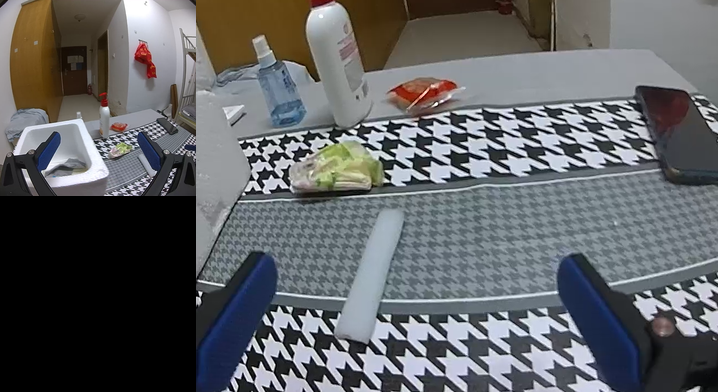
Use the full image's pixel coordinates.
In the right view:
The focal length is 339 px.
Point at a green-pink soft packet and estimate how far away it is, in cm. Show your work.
Pixel: (339, 169)
Opposite edges: (334, 144), (337, 192)
Size in the image = sqrt((337 - 334)^2 + (192 - 144)^2) = 48 px
Physical size ≈ 4.5 cm
Depth = focal length * physical size / size in the image = 339 * 4.5 / 48 = 31.8 cm
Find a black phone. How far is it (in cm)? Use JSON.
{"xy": [683, 136], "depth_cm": 25.6}
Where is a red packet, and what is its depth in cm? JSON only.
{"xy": [420, 91], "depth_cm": 39.1}
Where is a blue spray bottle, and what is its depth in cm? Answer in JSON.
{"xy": [275, 86], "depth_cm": 41.1}
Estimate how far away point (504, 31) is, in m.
2.92
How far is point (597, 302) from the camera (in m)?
0.08
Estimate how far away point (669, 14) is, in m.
0.99
